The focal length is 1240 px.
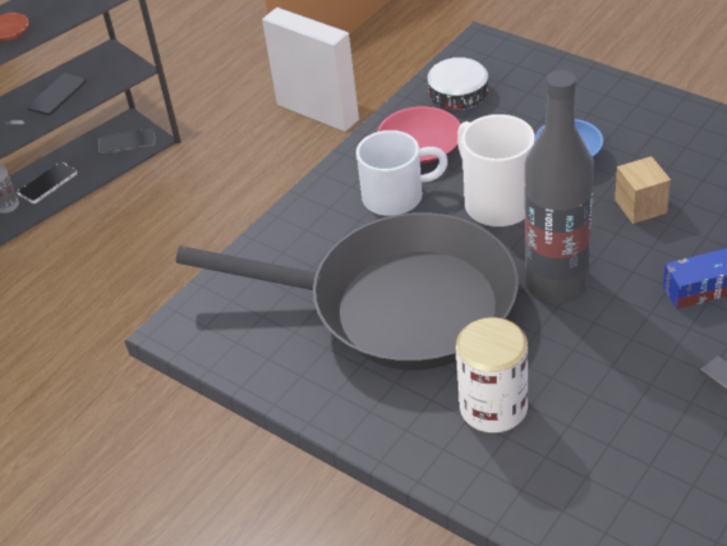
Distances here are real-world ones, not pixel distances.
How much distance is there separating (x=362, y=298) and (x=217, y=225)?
1.497 m

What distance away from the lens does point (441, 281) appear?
1.498 m

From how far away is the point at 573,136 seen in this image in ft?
4.308

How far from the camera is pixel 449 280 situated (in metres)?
1.499

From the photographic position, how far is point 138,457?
248.0cm

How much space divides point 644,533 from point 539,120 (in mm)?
671

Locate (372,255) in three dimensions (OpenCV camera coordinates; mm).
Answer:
(11, -22, 1529)

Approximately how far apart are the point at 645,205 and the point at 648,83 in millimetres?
288

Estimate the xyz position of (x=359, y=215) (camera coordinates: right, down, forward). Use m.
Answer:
(-0.005, -0.074, 1.602)

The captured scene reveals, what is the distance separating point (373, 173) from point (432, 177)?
9.6cm

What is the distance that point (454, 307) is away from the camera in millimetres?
1467

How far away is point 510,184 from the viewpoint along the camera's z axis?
4.973ft

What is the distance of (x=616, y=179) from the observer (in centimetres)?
155.4

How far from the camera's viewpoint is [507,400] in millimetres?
1297

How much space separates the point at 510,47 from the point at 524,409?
697 millimetres

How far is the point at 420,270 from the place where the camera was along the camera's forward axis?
4.972 ft

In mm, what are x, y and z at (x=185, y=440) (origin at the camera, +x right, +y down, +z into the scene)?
(-354, 334, 2498)
